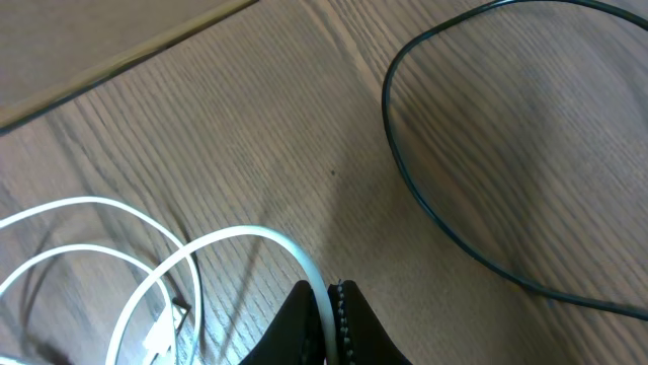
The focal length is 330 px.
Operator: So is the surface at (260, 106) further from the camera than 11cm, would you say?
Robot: yep
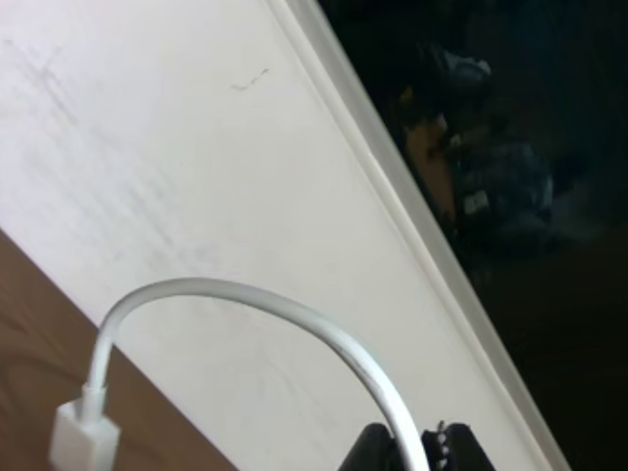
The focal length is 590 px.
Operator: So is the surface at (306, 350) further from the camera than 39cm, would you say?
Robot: yep
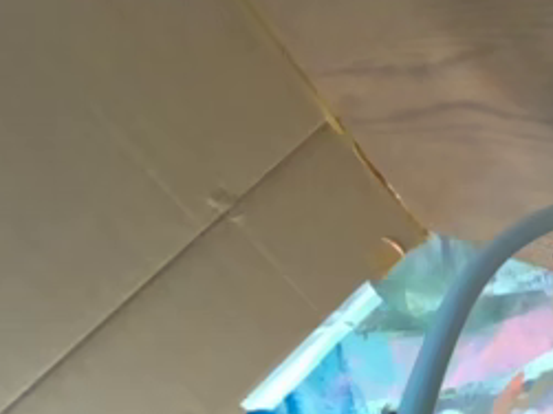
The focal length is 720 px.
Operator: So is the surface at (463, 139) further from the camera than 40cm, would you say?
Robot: yep
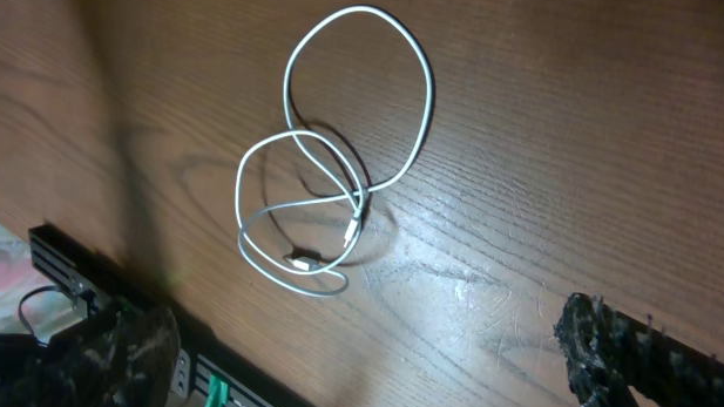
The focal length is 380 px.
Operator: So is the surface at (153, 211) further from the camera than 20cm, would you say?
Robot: yep
